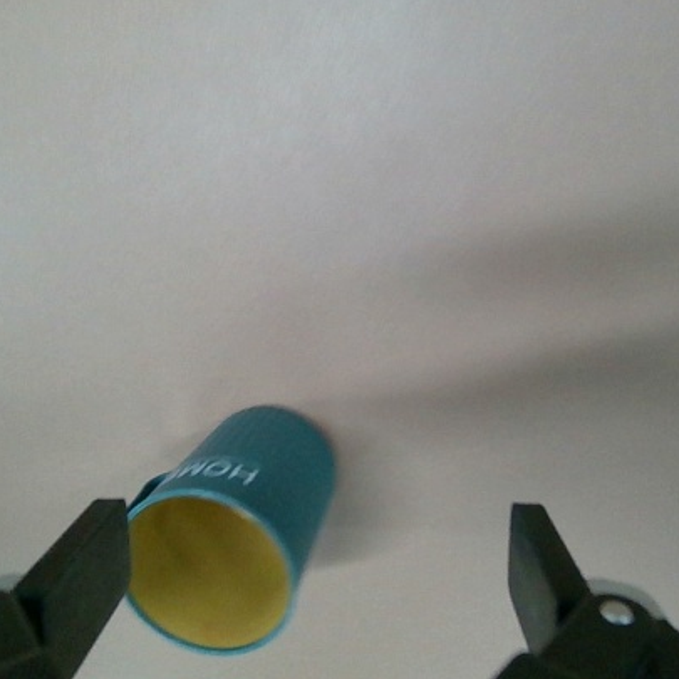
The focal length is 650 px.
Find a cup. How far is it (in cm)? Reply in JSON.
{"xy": [267, 512], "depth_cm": 27.3}
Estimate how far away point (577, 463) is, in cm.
33.9
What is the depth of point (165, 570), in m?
0.308
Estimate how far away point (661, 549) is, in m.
0.341
